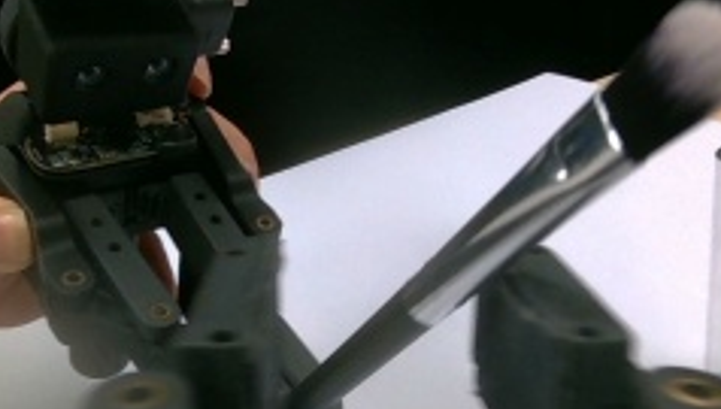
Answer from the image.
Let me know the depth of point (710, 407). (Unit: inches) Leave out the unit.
2.9
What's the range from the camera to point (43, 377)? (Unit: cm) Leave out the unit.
34.9
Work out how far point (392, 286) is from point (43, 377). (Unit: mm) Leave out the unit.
199
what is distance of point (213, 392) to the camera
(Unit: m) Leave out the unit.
0.080
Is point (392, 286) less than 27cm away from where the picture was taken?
Nope
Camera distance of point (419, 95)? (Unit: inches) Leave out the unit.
42.6
